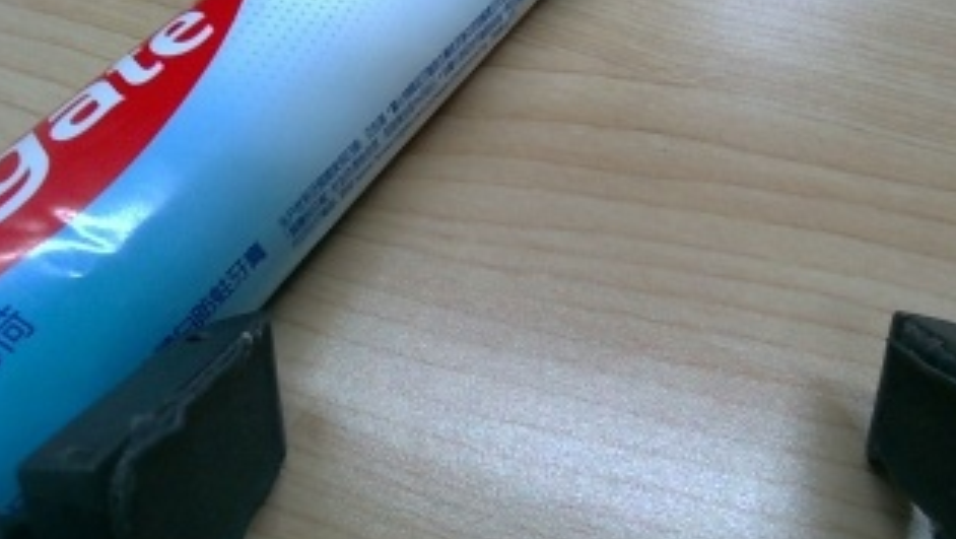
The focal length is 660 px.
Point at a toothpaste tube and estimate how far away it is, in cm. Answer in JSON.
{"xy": [126, 236], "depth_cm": 8.3}
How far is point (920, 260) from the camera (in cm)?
11.8
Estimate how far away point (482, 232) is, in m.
0.12
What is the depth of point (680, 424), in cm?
10.5
